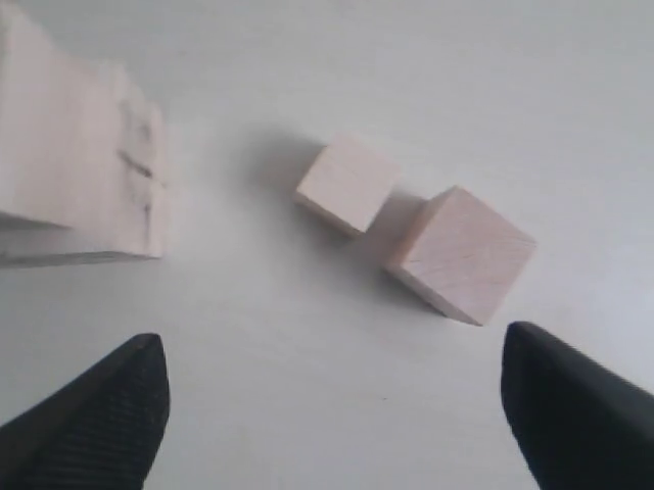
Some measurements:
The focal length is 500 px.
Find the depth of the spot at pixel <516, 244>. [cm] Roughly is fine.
It's 24 cm away.

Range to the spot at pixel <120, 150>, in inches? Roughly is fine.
The camera is 8 in from the spot at pixel <120, 150>.

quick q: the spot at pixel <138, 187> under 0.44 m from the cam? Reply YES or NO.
YES

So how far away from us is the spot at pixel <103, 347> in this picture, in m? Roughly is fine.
0.27 m.

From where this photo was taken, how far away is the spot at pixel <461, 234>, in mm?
240 mm or so.

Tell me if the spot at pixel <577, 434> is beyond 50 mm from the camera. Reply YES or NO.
YES

